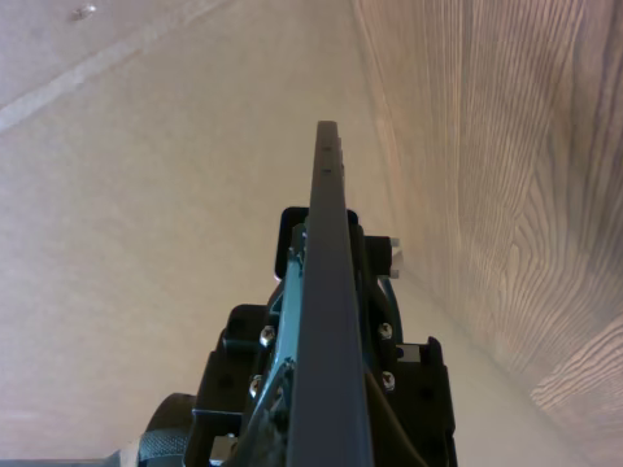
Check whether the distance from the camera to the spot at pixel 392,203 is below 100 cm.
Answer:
Yep.
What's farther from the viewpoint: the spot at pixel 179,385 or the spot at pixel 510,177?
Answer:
The spot at pixel 179,385.
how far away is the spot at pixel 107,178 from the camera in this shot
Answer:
44.6 cm.
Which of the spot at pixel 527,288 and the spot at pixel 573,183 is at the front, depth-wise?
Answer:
The spot at pixel 573,183.
